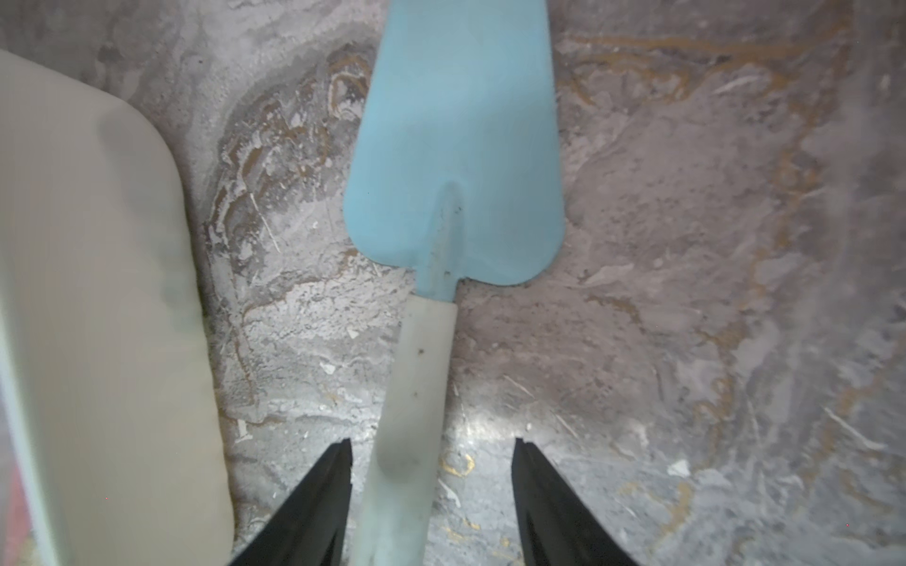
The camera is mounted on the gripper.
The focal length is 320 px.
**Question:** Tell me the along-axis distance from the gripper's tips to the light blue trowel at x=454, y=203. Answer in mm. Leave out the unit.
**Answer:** 46

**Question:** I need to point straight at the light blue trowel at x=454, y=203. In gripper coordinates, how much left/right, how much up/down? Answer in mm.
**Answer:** right: 6 and up: 61

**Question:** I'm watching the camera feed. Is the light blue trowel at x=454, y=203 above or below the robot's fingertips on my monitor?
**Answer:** above

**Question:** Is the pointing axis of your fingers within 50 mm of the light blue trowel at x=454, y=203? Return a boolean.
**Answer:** false

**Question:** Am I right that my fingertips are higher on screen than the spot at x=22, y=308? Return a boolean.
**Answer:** false

